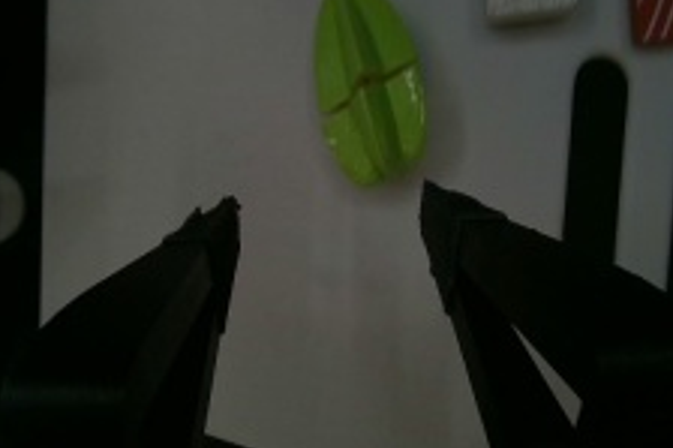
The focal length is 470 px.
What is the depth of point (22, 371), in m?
0.072
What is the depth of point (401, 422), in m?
0.239
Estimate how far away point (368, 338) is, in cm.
24.4
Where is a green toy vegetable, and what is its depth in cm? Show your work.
Position in the image: (368, 76)
Opposite edges: (318, 90), (422, 75)
Apparent size = √((422 - 318)² + (90 - 75)²) = 105 px
Physical size ≈ 4.4 cm
Distance from the camera = focal length × physical size / apparent size = 470 × 4.4 / 105 = 19.7 cm
